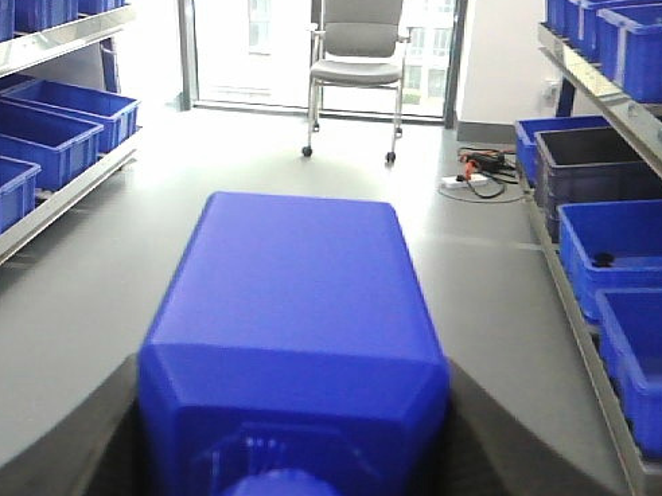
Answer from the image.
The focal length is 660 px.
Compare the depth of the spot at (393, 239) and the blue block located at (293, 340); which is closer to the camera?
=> The blue block located at (293, 340)
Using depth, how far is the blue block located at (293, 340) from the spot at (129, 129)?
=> Roughly 295.4 centimeters
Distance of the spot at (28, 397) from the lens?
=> Roughly 165.0 centimeters
